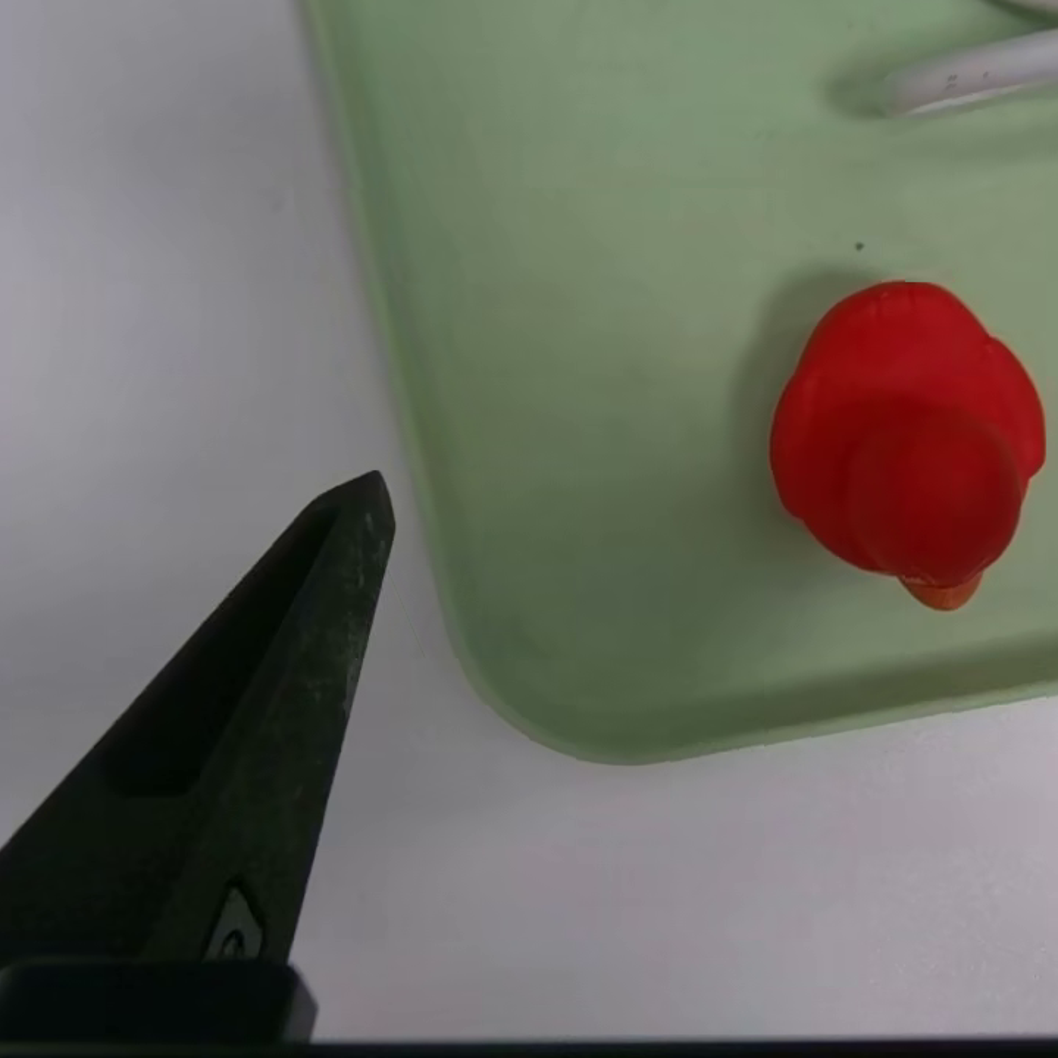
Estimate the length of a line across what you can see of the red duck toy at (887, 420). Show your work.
Real size ≈ 4.2 cm
Edge pixels: (794, 372), (1026, 494)
Size in the image = √((1026 − 794)² + (494 − 372)²) = 262 px
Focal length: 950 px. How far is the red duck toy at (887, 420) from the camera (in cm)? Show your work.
Depth = focal length × real size ÷ size in the image = 950 × 4.2 ÷ 262 = 15.2 cm
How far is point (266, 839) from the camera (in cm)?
8.2
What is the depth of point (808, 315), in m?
0.176
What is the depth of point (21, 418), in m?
0.190
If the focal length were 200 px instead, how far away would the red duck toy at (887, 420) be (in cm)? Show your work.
Depth = focal length × real size ÷ size in the image = 200 × 4.2 ÷ 262 = 3.2 cm
